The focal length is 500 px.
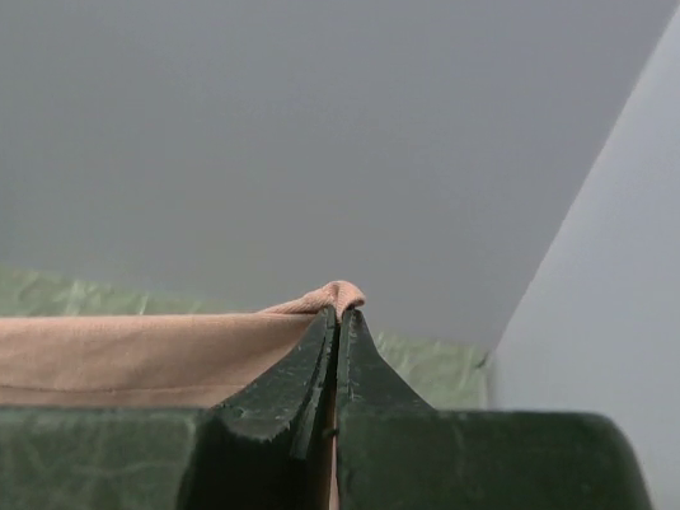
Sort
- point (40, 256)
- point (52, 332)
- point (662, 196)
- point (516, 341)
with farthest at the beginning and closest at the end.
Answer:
point (40, 256), point (516, 341), point (662, 196), point (52, 332)

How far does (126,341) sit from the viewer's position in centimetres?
16.8

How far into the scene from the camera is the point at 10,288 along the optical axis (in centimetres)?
81.1

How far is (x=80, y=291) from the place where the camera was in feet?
2.699

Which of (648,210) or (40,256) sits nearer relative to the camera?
(648,210)

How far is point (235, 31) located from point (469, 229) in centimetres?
39.8

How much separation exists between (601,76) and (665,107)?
90 mm

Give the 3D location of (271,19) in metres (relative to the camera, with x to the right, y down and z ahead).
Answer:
(-0.075, -0.259, 0.553)

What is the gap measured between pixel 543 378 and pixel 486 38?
0.431 metres

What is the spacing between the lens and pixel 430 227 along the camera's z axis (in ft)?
2.341

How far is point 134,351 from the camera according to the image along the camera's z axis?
16.8 centimetres

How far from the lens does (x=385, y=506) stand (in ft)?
0.098

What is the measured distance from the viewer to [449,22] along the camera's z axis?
20.92 inches

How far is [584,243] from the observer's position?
0.603 m

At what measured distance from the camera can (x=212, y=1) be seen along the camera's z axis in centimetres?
54.9

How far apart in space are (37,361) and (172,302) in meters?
0.673

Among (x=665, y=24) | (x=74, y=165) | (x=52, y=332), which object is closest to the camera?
(x=52, y=332)

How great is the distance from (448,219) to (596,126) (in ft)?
0.721

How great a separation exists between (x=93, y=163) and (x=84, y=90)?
0.110 m

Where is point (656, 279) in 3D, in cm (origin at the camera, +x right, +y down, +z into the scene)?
(29.4, 2.2, 45.0)

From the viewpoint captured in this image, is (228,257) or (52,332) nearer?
(52,332)

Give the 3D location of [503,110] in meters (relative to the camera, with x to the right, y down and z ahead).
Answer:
(0.195, -0.172, 0.586)

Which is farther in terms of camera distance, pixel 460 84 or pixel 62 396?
pixel 460 84
